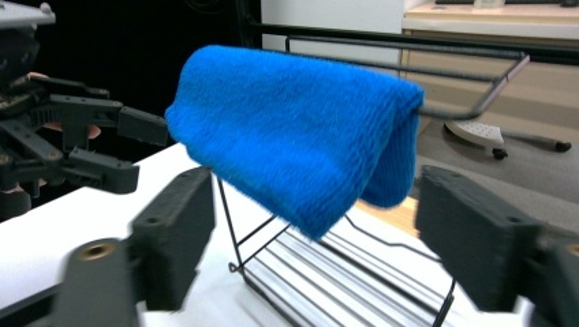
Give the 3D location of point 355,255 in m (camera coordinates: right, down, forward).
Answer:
(0.087, 0.120, 0.385)

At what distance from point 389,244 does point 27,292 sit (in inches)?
18.43

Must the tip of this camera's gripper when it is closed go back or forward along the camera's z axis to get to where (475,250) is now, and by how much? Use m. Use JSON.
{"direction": "back", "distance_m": 0.043}

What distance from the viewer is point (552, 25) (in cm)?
93.9

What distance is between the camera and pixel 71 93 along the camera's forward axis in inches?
9.61

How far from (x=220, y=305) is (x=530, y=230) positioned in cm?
34.2

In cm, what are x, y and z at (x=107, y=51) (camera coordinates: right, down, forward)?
(-74.0, -45.8, 119.9)

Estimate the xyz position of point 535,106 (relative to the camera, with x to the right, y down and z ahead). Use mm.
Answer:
(927, -212, 1104)

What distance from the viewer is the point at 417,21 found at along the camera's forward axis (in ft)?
3.895

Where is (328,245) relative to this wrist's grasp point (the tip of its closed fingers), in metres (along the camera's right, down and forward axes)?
(0.045, 0.106, 0.290)

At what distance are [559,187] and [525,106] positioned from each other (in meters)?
0.522

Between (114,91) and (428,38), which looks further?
(114,91)

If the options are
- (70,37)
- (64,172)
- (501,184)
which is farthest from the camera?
(501,184)

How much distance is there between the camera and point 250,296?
1.141 feet

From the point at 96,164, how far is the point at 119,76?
1.299 meters

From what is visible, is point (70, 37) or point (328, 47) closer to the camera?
point (70, 37)

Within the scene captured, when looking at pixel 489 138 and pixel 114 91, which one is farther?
pixel 489 138

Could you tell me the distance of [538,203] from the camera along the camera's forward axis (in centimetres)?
128.0

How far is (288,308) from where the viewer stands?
0.332 meters

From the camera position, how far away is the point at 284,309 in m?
0.330

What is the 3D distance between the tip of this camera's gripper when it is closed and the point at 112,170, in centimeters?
14.6

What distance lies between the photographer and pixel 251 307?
0.336 metres

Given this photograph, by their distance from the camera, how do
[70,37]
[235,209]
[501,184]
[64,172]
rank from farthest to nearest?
[501,184]
[70,37]
[235,209]
[64,172]

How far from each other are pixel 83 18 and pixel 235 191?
1073mm

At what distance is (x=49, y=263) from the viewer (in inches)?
16.13

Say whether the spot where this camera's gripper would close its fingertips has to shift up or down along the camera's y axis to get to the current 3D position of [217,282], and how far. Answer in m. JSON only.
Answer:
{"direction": "down", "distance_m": 0.142}

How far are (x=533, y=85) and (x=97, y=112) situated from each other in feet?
4.477
